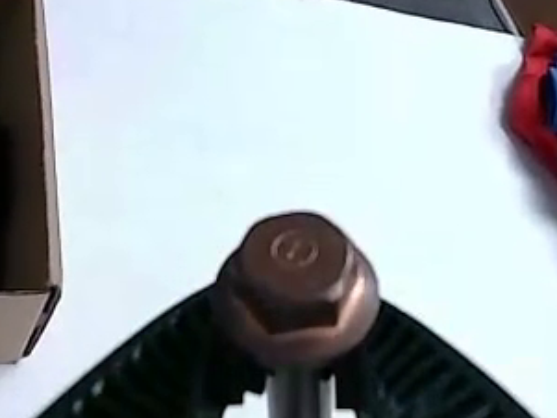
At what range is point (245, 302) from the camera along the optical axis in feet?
0.378

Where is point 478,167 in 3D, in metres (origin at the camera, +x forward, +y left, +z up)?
(0.529, -0.129, 0.027)

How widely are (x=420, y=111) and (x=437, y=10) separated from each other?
1.451 meters

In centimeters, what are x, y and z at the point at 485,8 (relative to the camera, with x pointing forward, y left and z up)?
(200.6, -51.1, 49.5)

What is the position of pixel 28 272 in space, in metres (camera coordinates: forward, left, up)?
(0.325, 0.094, -0.024)

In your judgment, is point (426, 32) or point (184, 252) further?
point (426, 32)

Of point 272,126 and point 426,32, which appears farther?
point 426,32

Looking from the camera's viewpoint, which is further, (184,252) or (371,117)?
(371,117)

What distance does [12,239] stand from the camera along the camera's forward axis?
35.0 cm

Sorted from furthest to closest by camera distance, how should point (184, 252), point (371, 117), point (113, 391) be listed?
point (371, 117) → point (184, 252) → point (113, 391)

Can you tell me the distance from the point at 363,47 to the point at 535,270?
0.187 metres

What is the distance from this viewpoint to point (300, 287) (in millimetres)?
113

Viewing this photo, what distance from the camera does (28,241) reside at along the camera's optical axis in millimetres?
330

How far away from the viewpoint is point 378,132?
0.511 meters

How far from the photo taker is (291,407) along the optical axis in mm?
127

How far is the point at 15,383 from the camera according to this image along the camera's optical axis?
1.088 feet

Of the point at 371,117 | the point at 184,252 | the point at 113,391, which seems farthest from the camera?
the point at 371,117

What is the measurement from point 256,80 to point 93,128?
113 millimetres

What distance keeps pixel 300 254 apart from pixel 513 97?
491 millimetres

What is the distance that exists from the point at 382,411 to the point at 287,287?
21 mm

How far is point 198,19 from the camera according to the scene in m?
0.503

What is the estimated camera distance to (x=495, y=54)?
62.1cm
